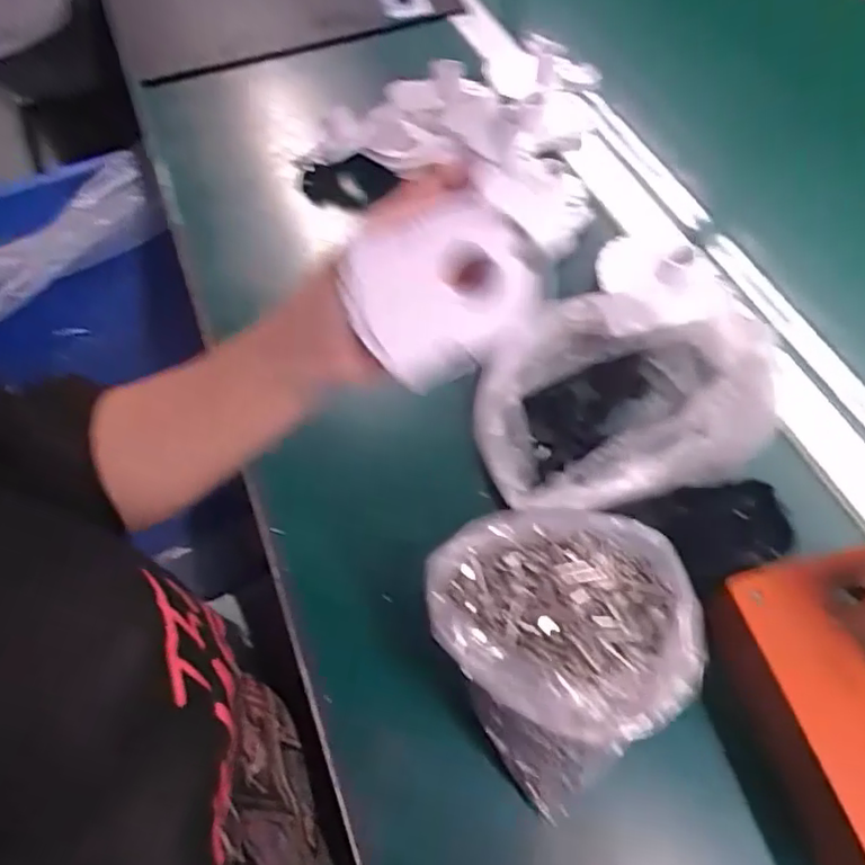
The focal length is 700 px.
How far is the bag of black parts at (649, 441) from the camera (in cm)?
46.9
